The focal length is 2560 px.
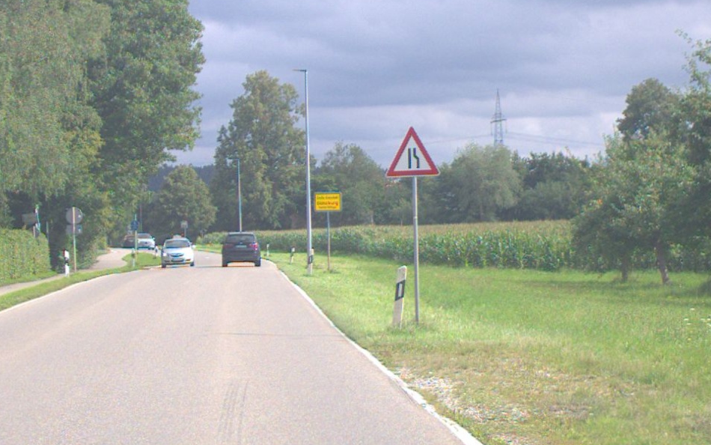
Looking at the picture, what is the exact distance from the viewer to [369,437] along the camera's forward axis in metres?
18.7

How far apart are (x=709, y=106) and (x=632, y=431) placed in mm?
43474

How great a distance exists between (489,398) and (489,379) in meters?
2.64

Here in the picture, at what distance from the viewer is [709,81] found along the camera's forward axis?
6279 centimetres

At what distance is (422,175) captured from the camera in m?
38.0

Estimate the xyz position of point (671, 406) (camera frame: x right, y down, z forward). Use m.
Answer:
(2.61, 1.51, 21.22)

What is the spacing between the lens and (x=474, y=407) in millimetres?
22044

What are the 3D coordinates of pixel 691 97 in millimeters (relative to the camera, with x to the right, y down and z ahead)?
(8111, -2980, 62212)

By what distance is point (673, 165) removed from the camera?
7090 cm

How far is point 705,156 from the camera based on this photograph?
232 ft

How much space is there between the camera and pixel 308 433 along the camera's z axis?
18926mm

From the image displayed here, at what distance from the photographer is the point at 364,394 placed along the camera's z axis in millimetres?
23552

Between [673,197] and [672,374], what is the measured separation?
150 feet

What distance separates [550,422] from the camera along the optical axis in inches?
808

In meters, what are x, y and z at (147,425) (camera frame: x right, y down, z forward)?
(-1.59, 1.54, 19.51)
